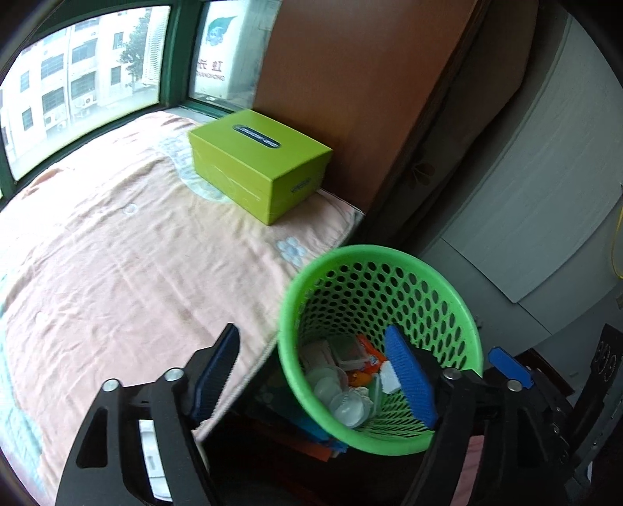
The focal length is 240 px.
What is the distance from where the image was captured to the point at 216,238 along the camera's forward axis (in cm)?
31.3

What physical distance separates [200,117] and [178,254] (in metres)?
0.516

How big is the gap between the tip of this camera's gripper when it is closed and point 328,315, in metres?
0.280

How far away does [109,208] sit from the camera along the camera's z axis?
0.289 m

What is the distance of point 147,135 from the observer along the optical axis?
1.448ft

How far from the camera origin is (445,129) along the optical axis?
1.603 feet

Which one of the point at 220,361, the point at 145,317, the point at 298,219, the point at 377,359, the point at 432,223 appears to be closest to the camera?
the point at 220,361

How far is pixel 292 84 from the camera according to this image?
0.330 metres

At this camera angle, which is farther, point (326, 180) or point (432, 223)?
point (432, 223)

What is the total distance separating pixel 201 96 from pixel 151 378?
842 mm

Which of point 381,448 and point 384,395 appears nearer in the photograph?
point 381,448

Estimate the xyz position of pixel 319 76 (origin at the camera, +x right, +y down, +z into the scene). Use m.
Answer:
(0.014, -0.309, 0.302)

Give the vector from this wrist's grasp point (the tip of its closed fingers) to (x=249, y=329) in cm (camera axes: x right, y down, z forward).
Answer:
(-6.8, 3.6, 12.0)

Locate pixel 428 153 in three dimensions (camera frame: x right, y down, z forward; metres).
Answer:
(0.326, -0.311, 0.557)

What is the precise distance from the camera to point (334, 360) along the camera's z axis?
1.322 feet

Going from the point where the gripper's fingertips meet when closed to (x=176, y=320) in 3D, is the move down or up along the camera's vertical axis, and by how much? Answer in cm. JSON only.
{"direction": "down", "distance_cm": 2.7}

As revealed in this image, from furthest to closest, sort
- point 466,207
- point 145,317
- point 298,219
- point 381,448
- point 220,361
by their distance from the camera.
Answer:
point 466,207 > point 298,219 > point 145,317 > point 381,448 > point 220,361

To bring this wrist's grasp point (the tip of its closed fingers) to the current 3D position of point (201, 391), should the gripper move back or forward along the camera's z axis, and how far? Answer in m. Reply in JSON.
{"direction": "back", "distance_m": 0.066}

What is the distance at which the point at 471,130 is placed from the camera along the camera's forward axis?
1.482 ft

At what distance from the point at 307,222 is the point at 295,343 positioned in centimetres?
20.6

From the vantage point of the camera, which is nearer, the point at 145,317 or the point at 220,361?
the point at 220,361

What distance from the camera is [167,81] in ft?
1.635

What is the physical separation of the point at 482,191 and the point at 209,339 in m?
0.638

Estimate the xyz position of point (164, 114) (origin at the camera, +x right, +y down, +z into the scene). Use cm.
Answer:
(-44.4, -45.6, 51.7)

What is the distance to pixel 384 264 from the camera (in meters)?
0.347

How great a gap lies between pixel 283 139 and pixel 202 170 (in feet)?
0.510

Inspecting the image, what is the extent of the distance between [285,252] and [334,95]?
0.267 meters
